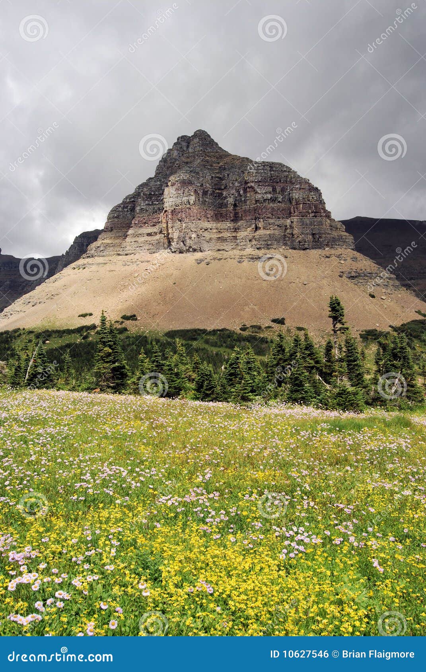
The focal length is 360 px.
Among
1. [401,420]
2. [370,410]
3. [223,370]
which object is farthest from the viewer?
[223,370]

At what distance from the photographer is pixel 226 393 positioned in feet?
92.5

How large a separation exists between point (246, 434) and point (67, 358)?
125 feet

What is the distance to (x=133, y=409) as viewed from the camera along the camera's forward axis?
15133 mm

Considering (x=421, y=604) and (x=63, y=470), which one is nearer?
(x=421, y=604)

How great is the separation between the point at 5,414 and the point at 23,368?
30.7 m

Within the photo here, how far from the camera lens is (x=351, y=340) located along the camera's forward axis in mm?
32219

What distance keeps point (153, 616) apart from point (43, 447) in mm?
6720

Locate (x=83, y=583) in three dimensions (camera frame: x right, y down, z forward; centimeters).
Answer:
(-172, 330, 478)

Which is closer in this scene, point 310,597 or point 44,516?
point 310,597

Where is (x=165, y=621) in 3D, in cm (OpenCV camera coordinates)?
(-58, 346, 434)

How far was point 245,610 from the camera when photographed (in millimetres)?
4664

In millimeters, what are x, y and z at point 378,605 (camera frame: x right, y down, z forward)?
(2240, 3649, 4855)

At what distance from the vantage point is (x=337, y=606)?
4.78 meters

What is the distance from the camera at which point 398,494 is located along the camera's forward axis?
26.7 ft

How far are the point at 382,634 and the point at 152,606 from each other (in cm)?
289

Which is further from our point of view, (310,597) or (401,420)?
(401,420)

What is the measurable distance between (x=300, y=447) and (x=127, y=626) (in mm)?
7943

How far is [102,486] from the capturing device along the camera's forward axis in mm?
7871

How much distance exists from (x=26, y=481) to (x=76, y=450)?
2161 mm

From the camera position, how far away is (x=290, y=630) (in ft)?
14.1

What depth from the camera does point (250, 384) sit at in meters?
27.3

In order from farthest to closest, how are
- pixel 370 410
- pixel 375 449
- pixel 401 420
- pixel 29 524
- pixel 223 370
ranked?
pixel 223 370, pixel 370 410, pixel 401 420, pixel 375 449, pixel 29 524
